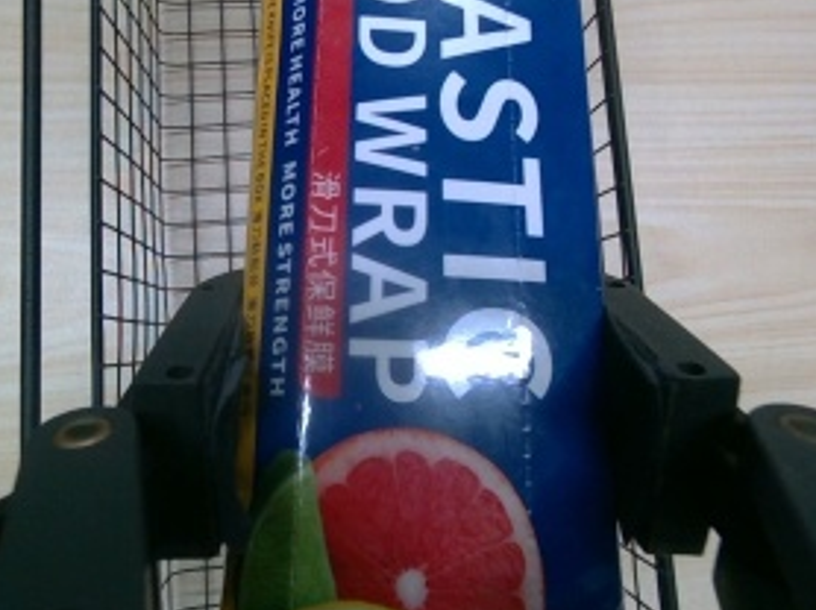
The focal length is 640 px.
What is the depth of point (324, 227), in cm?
8.3
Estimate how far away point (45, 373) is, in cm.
24.2
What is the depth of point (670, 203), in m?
0.261
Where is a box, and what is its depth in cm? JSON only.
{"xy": [427, 479], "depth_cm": 7.7}
